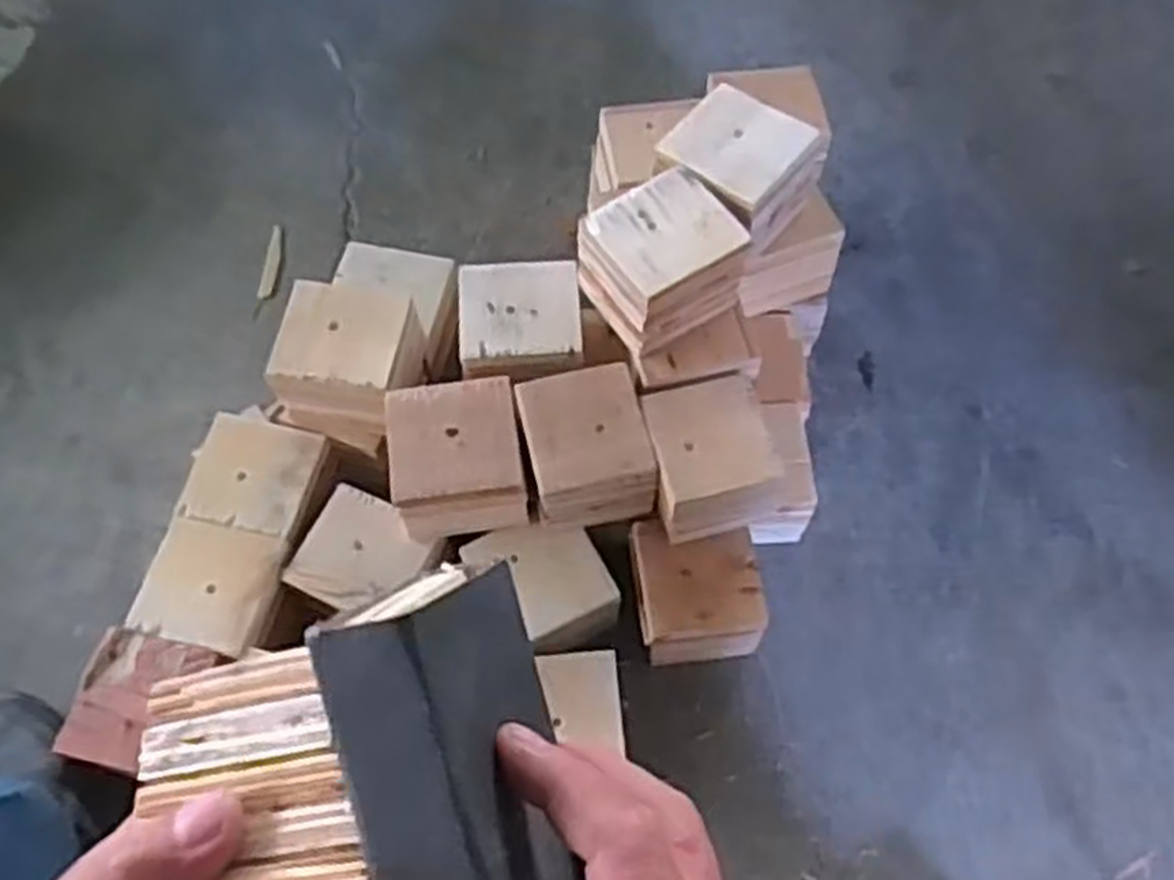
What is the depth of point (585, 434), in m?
0.72
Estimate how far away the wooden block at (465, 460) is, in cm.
75.0
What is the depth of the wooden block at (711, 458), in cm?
74.2
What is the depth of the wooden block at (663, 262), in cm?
73.7
